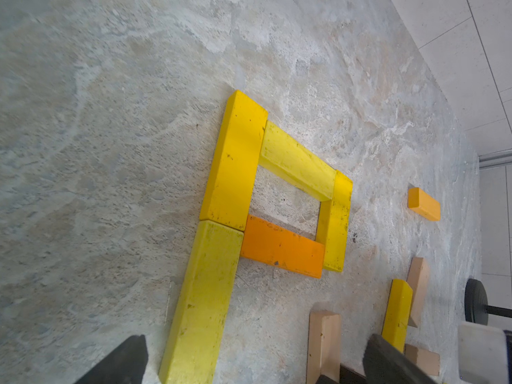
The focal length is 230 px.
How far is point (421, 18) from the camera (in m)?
0.404
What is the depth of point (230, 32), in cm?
17.3
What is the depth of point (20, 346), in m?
0.097
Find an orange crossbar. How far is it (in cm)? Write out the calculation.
Location: (280, 247)
Endpoints: (278, 266), (289, 230)
Apparent size = sqrt((289 - 278)**2 + (266 - 230)**2) = 38 px
Physical size ~ 2.7 cm
Distance from the camera = focal length * physical size / apparent size = 230 * 2.7 / 38 = 16.3 cm
